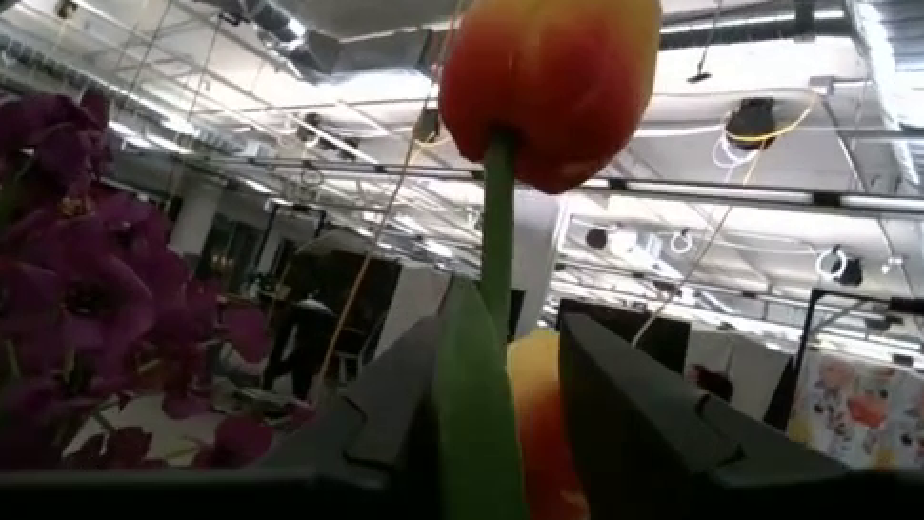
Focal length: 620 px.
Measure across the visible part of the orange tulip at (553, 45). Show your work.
Physical size ≈ 3.5 cm
Endpoints: (469, 10), (651, 87)
Apparent size = sqrt((651 - 469)^2 + (87 - 10)^2) = 198 px
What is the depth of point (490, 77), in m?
0.101
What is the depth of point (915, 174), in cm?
267.2
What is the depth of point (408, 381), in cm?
7.7
